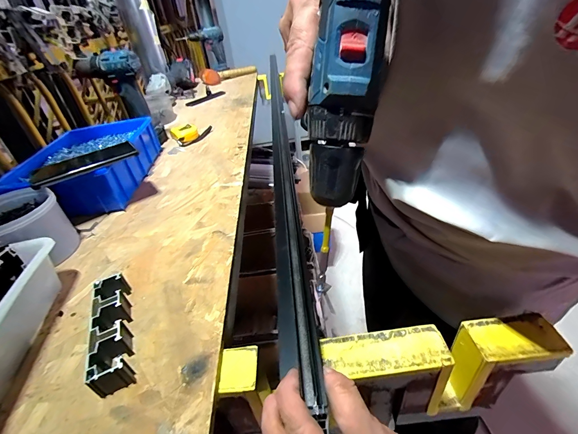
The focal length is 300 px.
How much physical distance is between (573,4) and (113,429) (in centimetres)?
41.5

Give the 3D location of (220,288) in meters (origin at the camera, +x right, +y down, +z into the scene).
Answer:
(-0.085, 0.088, 0.370)

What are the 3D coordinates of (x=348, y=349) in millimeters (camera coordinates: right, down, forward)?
(59, 133, 300)

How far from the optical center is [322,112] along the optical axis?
20.5 centimetres

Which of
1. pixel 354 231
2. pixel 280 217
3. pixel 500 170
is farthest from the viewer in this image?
pixel 354 231

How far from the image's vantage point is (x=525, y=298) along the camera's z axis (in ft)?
1.064

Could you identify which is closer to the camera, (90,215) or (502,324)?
(502,324)

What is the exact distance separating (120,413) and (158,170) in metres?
0.521

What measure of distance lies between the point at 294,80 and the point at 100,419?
0.328 m

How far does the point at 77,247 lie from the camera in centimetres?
47.2

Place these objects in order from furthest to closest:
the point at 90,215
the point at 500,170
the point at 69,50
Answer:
the point at 69,50, the point at 90,215, the point at 500,170

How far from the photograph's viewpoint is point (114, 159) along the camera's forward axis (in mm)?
510

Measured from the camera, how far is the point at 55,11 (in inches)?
33.53

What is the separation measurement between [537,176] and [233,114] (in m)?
0.873

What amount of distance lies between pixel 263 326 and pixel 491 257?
81.5cm

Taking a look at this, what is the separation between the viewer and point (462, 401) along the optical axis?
0.330 metres

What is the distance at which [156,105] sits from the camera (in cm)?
93.9

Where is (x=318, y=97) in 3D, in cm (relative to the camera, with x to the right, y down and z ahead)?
(2.0, -8.2, 20.4)

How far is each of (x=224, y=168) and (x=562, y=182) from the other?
55.6 centimetres

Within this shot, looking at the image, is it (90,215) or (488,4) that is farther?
(90,215)

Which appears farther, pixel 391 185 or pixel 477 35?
pixel 391 185

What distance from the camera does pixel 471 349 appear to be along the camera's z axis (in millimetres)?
298

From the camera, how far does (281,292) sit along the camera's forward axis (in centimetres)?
31.9
